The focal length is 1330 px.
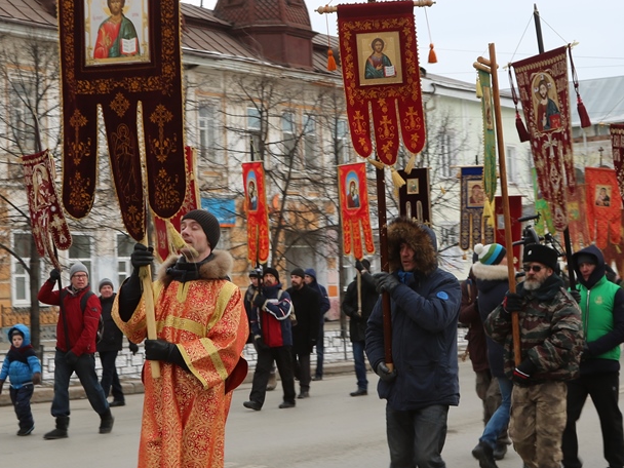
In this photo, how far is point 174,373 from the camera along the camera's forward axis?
21.2 feet

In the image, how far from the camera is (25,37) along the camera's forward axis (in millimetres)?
32722

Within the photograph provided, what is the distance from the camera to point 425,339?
7532mm

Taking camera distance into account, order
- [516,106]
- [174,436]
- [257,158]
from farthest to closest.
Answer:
[257,158]
[516,106]
[174,436]

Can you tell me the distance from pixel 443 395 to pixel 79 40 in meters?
3.39

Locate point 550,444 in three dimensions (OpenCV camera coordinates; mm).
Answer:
(1557, 1375, 8748)

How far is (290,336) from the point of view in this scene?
17.7 meters

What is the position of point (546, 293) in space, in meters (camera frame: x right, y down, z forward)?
(1.58, 0.40, 8.99)

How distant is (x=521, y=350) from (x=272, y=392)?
11.7 metres

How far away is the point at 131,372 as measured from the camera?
23.9 metres

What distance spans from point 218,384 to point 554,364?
3069 mm

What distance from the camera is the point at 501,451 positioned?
11.5 m

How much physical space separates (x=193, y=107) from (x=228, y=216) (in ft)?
14.4

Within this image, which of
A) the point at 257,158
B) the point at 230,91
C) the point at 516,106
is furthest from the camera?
the point at 230,91

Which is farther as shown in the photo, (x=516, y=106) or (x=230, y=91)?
(x=230, y=91)

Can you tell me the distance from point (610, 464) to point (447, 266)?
38.9 meters

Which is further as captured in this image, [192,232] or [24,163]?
[24,163]

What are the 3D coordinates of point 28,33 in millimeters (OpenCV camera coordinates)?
(-7436, -5255, 34677)

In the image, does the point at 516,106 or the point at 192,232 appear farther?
the point at 516,106

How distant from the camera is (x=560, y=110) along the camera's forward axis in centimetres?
1457

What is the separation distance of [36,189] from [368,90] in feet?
31.4

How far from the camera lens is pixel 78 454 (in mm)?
12584

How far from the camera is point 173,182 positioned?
8.43 m
